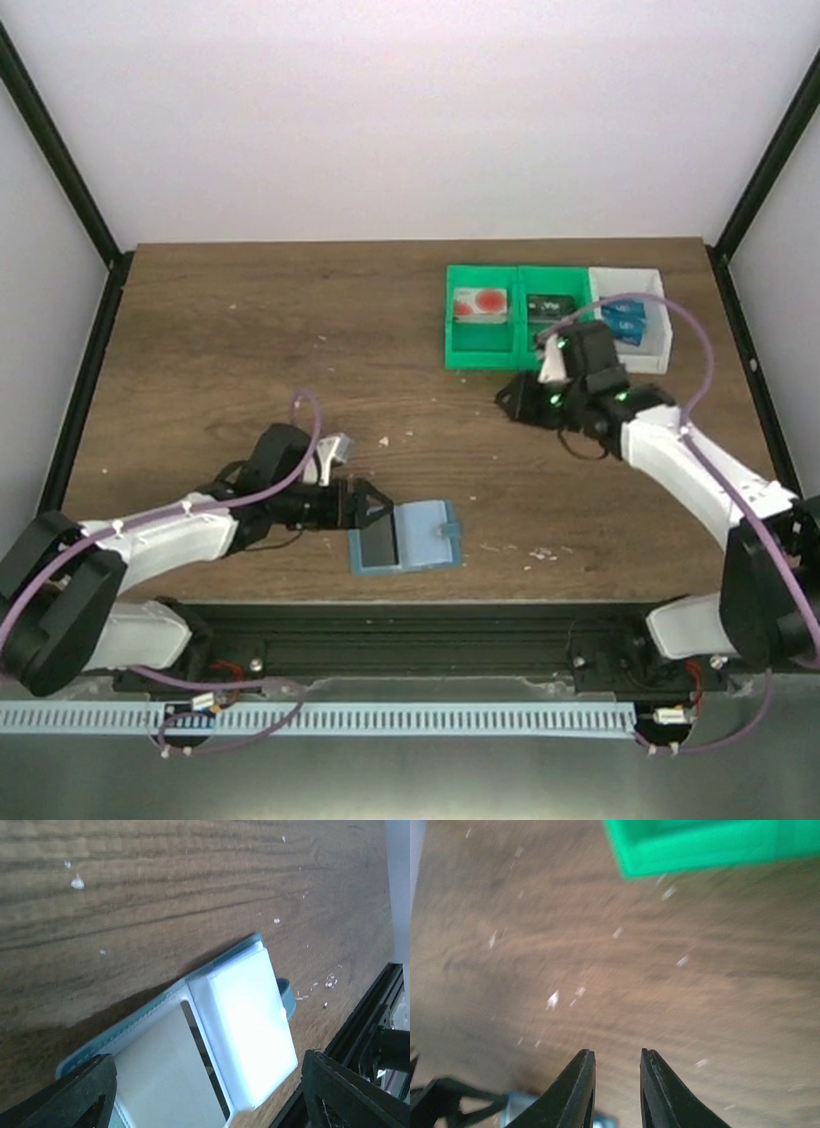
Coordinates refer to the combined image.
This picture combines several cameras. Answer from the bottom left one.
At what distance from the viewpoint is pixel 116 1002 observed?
11.7 cm

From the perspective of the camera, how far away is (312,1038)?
0.26m

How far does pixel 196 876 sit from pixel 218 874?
0.83 inches

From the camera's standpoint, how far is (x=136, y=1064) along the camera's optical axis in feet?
0.37

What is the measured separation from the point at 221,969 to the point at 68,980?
0.08 metres

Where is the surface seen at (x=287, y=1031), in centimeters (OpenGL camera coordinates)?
(6.0, -4.1, -18.6)

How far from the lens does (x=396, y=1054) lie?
14.28 inches

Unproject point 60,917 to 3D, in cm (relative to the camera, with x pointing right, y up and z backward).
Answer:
(-6.0, 2.4, -10.2)

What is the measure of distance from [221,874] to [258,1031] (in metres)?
0.11

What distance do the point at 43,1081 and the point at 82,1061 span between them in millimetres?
19

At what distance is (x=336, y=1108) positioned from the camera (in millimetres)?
72

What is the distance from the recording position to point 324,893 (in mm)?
288

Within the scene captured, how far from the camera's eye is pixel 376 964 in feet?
1.45

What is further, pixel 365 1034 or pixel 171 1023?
pixel 365 1034

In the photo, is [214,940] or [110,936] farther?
[214,940]

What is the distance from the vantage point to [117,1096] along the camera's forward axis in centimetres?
10.7

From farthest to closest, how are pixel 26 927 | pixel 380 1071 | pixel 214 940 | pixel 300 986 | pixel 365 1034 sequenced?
pixel 380 1071
pixel 365 1034
pixel 300 986
pixel 214 940
pixel 26 927
